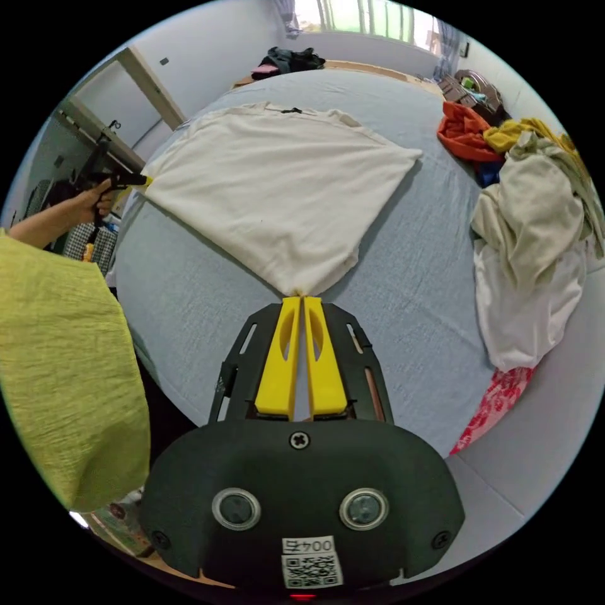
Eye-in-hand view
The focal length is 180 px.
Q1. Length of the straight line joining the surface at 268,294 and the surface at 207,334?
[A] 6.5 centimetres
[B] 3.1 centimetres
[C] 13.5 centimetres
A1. C

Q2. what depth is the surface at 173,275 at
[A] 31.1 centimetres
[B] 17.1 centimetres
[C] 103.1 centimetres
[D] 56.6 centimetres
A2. A

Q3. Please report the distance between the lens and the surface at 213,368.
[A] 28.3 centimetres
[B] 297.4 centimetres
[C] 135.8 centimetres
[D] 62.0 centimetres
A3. A

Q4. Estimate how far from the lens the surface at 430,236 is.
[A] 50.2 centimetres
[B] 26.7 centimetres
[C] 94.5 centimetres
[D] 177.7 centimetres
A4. B

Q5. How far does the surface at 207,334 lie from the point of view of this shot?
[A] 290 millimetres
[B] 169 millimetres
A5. A

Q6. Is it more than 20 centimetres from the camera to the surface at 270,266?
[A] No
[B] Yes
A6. B

